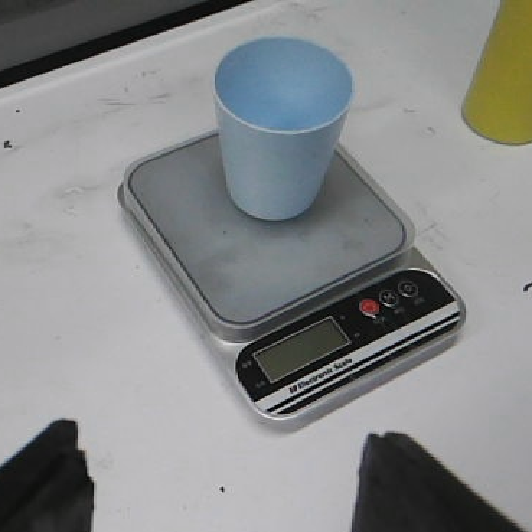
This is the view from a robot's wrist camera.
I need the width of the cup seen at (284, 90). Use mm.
~64 mm
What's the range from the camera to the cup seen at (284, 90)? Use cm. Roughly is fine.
~41 cm
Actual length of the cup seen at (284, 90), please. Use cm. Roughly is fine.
~10 cm
